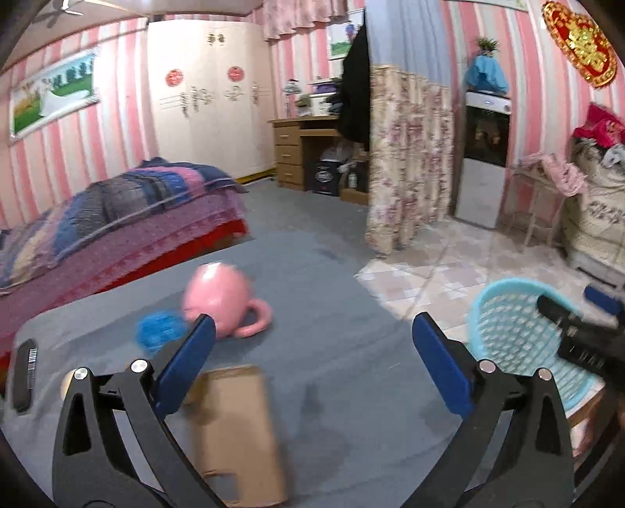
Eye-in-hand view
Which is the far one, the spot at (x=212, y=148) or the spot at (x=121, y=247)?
The spot at (x=212, y=148).
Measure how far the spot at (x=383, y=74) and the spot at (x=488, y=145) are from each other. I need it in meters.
1.07 meters.
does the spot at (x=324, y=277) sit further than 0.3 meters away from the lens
Yep.
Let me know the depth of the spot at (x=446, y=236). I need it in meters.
1.45 meters.
